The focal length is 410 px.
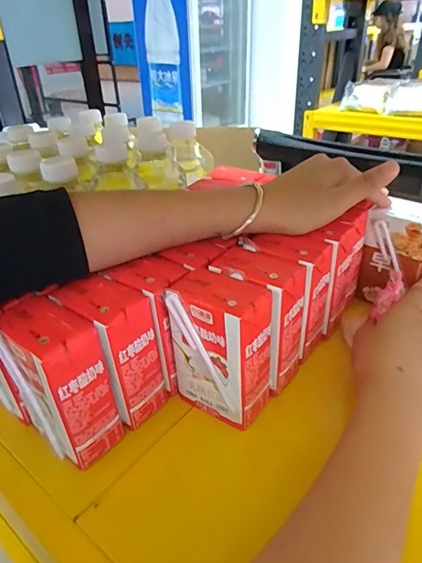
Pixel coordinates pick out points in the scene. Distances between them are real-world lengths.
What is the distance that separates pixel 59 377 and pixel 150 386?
83 mm

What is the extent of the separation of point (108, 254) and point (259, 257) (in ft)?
0.38

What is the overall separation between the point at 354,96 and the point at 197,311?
4.155ft

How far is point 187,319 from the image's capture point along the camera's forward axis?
286 millimetres

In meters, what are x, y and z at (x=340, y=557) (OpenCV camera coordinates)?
(0.061, 0.131, 0.193)

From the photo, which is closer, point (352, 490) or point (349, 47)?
point (352, 490)

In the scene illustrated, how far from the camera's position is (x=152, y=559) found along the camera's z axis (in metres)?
0.25

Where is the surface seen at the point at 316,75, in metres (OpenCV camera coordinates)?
(0.343, -0.668, 1.319)

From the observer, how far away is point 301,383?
34.9cm

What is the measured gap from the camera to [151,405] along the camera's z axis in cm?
31.7

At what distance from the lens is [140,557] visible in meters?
0.25

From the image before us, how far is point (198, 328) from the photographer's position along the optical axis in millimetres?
286

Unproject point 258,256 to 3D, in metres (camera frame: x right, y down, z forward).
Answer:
(0.038, -0.020, 0.322)

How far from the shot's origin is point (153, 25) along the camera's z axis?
2458 mm

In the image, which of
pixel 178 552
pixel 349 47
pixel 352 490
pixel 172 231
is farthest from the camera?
pixel 349 47

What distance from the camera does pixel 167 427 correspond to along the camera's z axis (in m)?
0.32

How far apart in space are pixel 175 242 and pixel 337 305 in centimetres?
16.4

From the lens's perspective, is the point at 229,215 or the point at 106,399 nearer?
the point at 106,399

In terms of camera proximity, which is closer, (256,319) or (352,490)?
(352,490)

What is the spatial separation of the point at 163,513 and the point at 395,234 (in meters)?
0.31

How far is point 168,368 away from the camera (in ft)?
1.07

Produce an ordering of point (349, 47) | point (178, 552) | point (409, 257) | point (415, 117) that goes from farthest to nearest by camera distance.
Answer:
point (349, 47), point (415, 117), point (409, 257), point (178, 552)

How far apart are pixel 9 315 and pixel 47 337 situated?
0.04 meters
